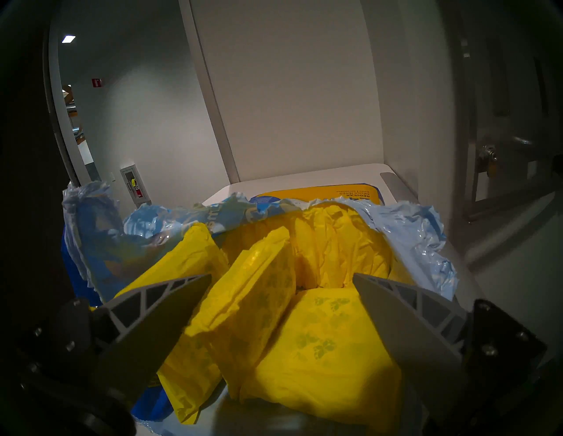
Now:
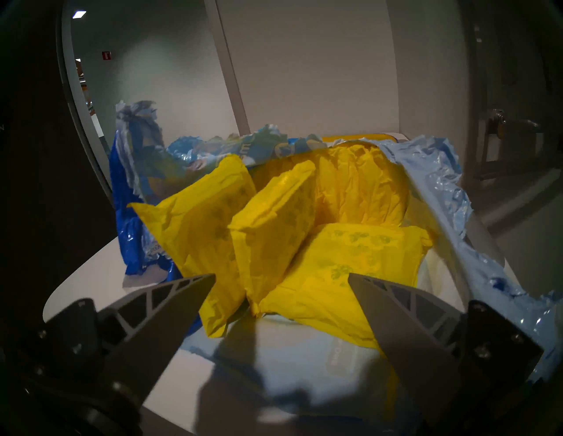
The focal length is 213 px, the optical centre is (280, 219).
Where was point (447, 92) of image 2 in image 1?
[431, 127]
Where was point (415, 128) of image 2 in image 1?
[399, 161]
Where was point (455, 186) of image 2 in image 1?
[441, 257]
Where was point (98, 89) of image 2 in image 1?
[89, 115]
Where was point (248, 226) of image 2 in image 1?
[204, 329]
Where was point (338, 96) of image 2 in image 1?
[321, 130]
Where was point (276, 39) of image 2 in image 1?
[258, 75]
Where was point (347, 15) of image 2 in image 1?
[328, 48]
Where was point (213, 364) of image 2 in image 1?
out of view
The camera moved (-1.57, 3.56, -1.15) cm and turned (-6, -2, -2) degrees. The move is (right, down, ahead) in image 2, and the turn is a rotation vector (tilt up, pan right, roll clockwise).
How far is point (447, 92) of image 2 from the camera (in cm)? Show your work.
Match in image 1: (431, 127)
Lens distortion: too large to triangulate
Depth ≈ 27.4 cm
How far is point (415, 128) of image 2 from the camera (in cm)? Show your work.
Match in image 1: (399, 161)
Lens distortion: too large to triangulate
Depth ≈ 42.6 cm
